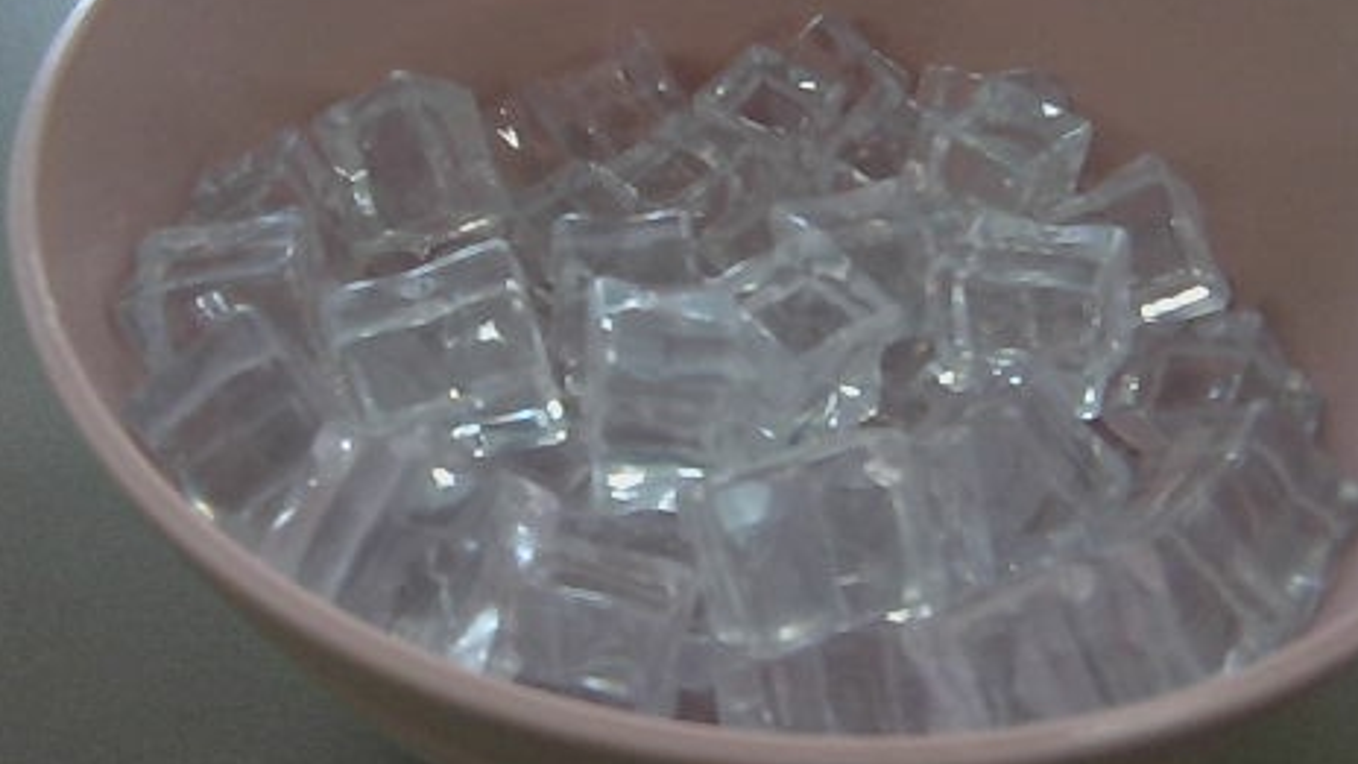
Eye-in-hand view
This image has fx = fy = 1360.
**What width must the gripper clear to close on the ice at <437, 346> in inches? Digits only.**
1

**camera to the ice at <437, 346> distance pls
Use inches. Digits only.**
7

